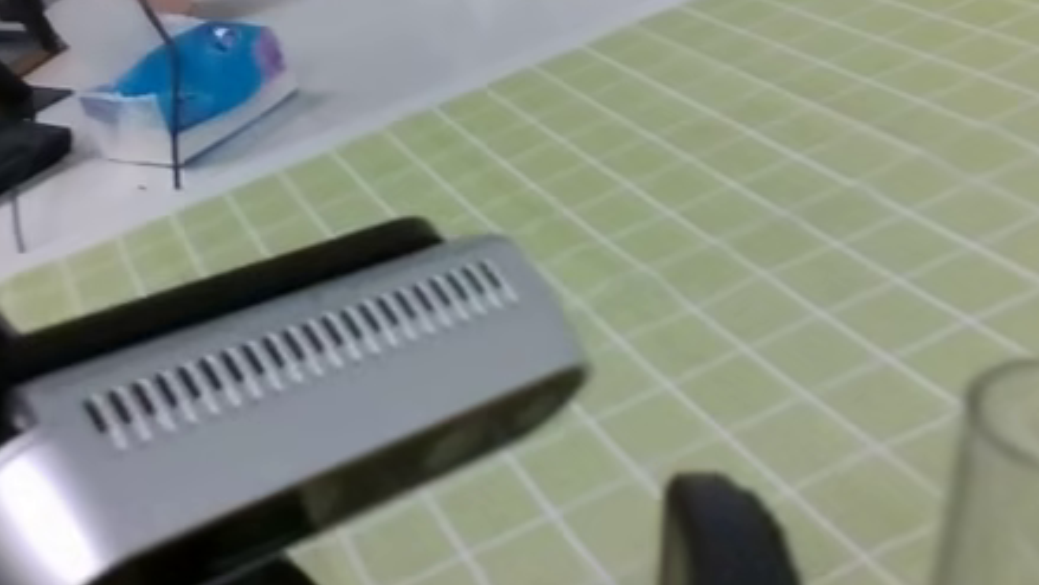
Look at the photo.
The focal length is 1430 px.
(1) Longest visible extent of the tissue box (inches)? Just the number.
Solution: 6.6
(2) What is the depth value of the tissue box (inches)? Just the number.
Solution: 44.3
